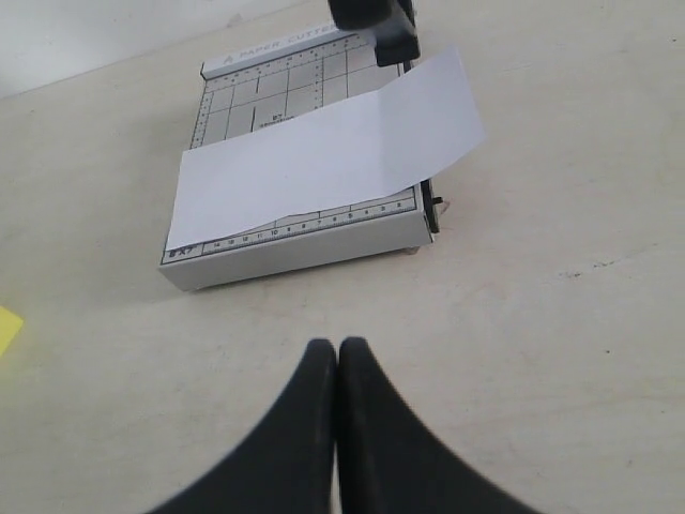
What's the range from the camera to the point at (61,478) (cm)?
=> 32 centimeters
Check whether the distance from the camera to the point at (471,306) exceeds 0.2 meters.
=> Yep
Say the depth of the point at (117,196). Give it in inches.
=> 19 inches
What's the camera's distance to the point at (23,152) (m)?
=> 0.58 meters
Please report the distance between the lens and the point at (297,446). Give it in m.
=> 0.08 meters
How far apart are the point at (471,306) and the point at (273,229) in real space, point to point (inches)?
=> 5 inches
